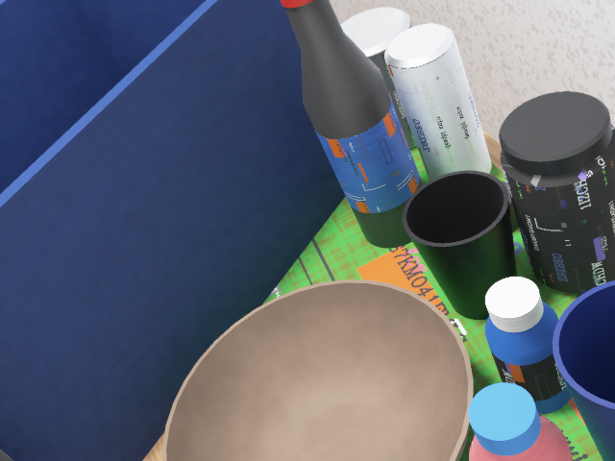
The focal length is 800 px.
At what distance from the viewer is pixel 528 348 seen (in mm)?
448

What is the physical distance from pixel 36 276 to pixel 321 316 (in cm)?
19.0

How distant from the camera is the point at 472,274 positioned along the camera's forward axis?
20.28 inches

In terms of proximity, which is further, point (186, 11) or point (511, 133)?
point (186, 11)

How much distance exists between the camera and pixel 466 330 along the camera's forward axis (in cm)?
55.4

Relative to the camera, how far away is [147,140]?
1.745ft

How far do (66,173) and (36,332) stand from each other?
0.329ft

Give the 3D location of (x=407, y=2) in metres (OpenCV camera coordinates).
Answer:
(0.205, -0.467, 1.633)

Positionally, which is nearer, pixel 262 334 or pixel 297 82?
pixel 262 334

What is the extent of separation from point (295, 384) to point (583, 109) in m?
0.26

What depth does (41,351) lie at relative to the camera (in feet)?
1.64

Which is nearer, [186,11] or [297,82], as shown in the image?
[297,82]

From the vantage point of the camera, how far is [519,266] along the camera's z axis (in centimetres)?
57.7

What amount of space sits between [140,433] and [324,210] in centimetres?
24.0

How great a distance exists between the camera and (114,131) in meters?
0.51

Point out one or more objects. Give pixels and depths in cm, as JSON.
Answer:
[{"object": "bottle", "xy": [525, 342], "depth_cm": 44.7}, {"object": "jar", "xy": [563, 187], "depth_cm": 47.1}]

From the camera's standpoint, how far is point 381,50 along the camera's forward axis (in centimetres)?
65.1

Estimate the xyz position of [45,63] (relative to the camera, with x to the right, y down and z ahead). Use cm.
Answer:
(-25.6, -16.3, 78.1)
